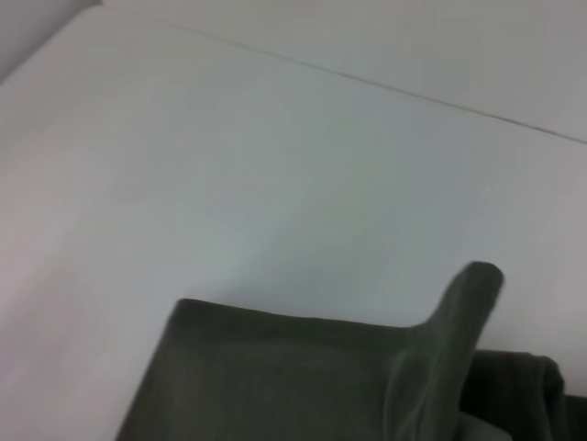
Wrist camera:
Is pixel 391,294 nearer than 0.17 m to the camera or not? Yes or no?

No

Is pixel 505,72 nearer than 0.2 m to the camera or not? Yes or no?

No

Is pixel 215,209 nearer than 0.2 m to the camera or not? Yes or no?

No

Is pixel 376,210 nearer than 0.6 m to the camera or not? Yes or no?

Yes

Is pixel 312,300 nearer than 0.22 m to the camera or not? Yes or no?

No

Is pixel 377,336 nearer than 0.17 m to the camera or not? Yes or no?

No

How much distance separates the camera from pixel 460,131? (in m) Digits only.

0.424

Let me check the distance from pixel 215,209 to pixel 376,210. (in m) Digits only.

0.139

